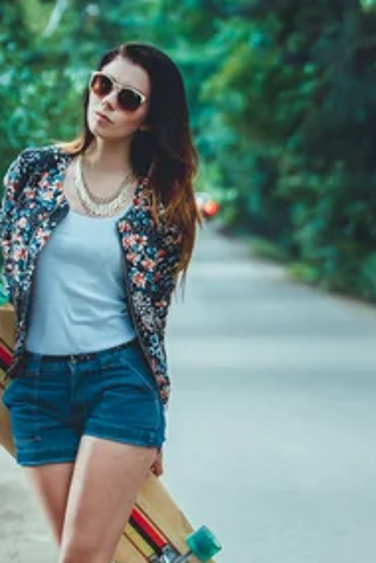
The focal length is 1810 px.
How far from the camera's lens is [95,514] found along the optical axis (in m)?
4.82

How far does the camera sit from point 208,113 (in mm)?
56810

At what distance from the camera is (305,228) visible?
37.7 metres

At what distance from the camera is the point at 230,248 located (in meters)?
64.7

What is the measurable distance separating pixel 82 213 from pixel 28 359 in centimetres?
42

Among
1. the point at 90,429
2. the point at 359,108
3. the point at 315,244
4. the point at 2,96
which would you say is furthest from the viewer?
the point at 315,244

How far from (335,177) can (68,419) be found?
1127 inches

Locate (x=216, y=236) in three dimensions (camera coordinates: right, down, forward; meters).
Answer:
(1.21, -1.88, 76.49)

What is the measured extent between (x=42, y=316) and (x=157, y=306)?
314 millimetres

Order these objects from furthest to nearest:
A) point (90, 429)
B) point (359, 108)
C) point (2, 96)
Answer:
point (359, 108), point (2, 96), point (90, 429)

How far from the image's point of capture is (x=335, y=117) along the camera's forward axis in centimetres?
3083

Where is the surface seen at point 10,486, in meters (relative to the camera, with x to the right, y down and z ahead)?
(-1.06, 1.23, 10.79)

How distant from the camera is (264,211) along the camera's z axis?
166ft

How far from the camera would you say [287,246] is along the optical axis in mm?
48979

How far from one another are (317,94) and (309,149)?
1096 millimetres

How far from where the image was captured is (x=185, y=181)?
4.98 m

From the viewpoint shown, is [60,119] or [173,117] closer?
[173,117]

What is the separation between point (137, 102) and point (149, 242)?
1.26ft

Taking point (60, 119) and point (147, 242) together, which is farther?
point (60, 119)

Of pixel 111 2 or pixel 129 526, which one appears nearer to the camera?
pixel 129 526

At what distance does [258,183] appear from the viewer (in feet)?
151

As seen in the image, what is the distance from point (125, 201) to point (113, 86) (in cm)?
31

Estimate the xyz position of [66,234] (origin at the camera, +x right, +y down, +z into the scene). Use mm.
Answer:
(-325, -124, 4835)
